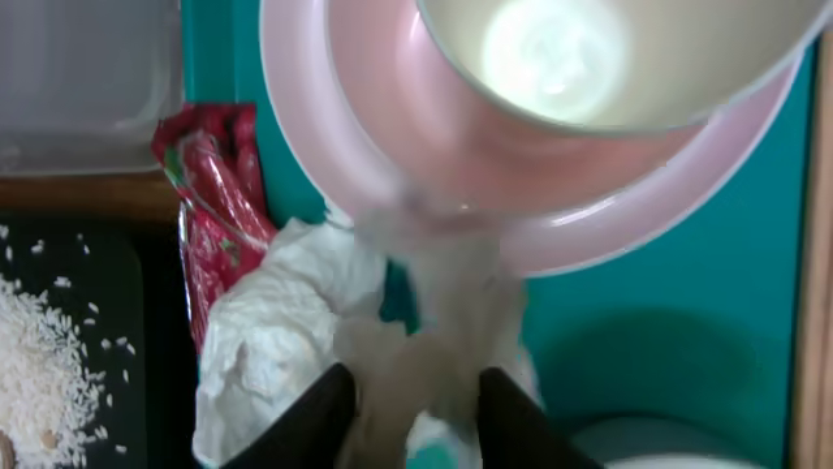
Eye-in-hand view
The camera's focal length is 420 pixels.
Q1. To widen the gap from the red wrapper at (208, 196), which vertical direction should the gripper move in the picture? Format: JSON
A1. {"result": "down"}

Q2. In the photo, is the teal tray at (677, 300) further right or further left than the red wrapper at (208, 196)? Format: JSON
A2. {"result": "right"}

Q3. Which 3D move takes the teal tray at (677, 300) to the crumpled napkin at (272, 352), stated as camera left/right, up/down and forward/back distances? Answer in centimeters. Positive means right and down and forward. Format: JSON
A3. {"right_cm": -14.6, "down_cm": 1.2, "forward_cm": -2.7}

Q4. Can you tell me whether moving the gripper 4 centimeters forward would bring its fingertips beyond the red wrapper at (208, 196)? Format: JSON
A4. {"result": false}

